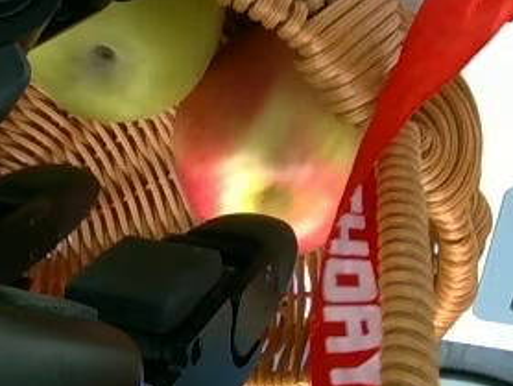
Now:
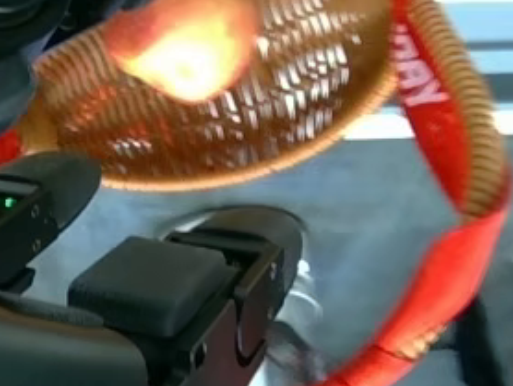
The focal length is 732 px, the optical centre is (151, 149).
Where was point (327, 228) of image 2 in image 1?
out of view
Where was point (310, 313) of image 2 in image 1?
out of view
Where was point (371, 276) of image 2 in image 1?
out of view
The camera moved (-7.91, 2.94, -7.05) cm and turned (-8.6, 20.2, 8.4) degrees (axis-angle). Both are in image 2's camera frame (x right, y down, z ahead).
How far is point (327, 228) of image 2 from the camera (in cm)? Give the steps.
Same point in image 1: out of view, so can't triangulate
Depth ≈ 189.4 cm
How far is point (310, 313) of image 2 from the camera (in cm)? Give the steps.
Same point in image 1: out of view, so can't triangulate
Depth ≈ 191.4 cm
